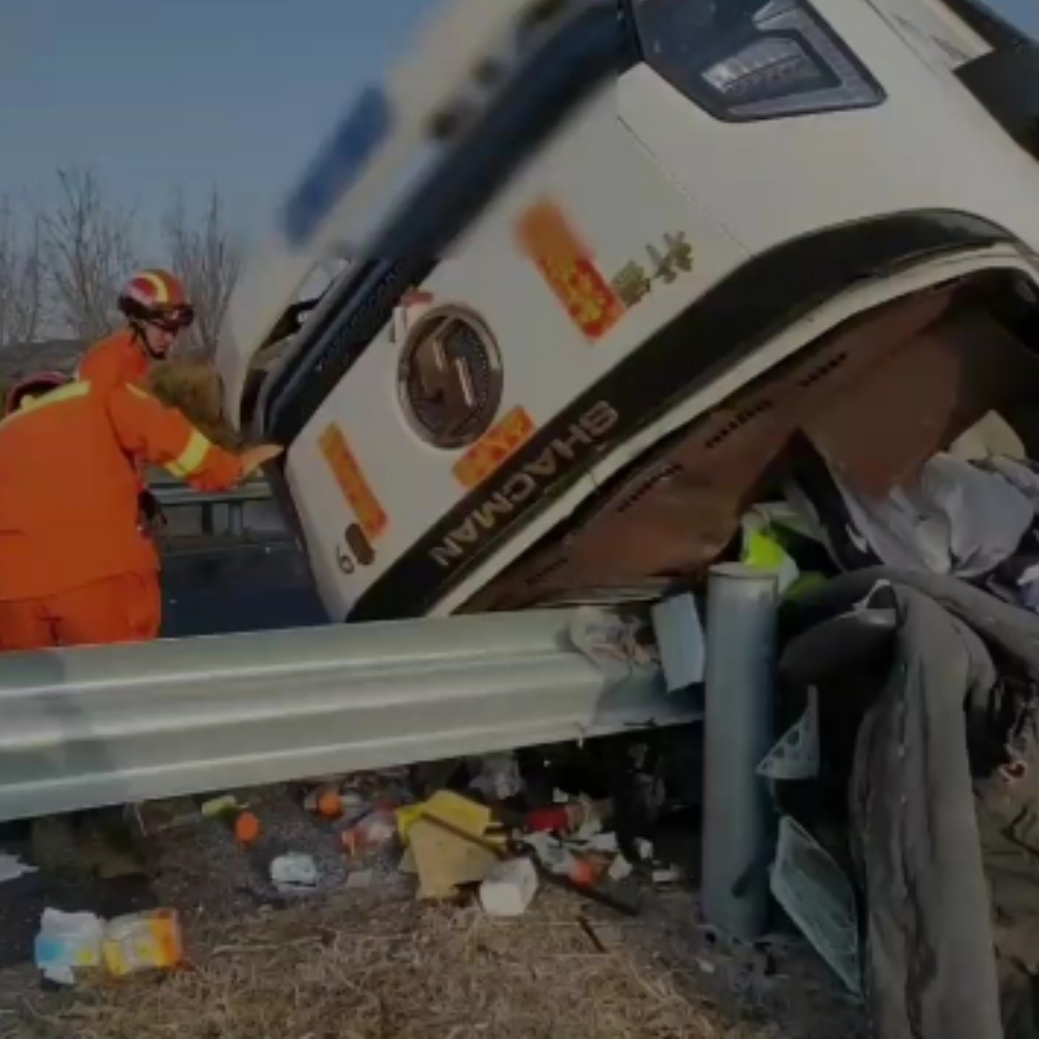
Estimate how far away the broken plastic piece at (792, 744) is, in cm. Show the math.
Edges: (816, 689), (760, 776)
True size ≈ 18.0 cm
Size in pixels = √((816 - 760)² + (776 - 689)²) = 103 px
Focal length ≈ 1440 px
Depth = focal length × true size / size in pixels = 1440 × 18.0 / 103 = 251.7 cm
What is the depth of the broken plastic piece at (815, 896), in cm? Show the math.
Edges: (784, 816), (859, 998)
True size ≈ 33.6 cm
Size in pixels = √((859 - 784)² + (998 - 816)²) = 197 px
Depth = focal length × true size / size in pixels = 1440 × 33.6 / 197 = 245.6 cm
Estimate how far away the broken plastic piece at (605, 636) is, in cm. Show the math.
Edges: (566, 633), (656, 655)
True size ≈ 18.8 cm
Size in pixels = √((656 - 566)² + (655 - 633)²) = 93 px
Depth = focal length × true size / size in pixels = 1440 × 18.8 / 93 = 291.1 cm
